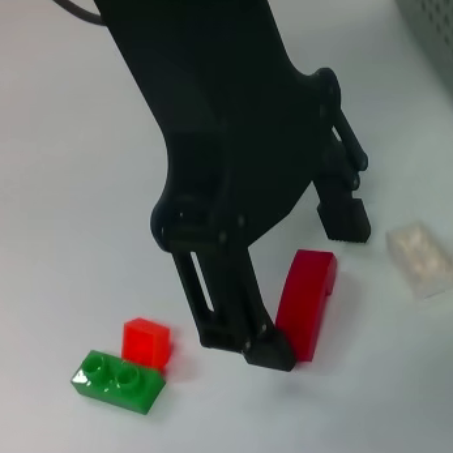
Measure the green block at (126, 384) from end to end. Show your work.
Real span ≈ 3.2 cm
Opposite edges: (79, 369), (157, 395)
Apparent span = √((157 − 79)² + (395 − 369)²) = 82 px
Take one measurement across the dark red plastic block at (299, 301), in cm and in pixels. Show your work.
Real span ≈ 1.7 cm
Opposite edges: (282, 297), (324, 309)
Apparent span = √((324 − 282)² + (309 − 297)²) = 44 px
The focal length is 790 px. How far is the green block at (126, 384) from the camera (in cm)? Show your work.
Distance = focal length × real span ÷ apparent span = 790 × 3.2 ÷ 82 = 30.8 cm
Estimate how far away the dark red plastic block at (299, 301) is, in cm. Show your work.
Distance = focal length × real span ÷ apparent span = 790 × 1.7 ÷ 44 = 30.5 cm
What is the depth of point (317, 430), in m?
0.284
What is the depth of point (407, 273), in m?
0.317
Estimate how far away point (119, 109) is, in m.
0.418
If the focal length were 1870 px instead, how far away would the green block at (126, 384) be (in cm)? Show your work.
Distance = focal length × real span ÷ apparent span = 1870 × 3.2 ÷ 82 = 73.0 cm
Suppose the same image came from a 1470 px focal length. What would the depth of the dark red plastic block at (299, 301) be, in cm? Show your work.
Distance = focal length × real span ÷ apparent span = 1470 × 1.7 ÷ 44 = 56.8 cm
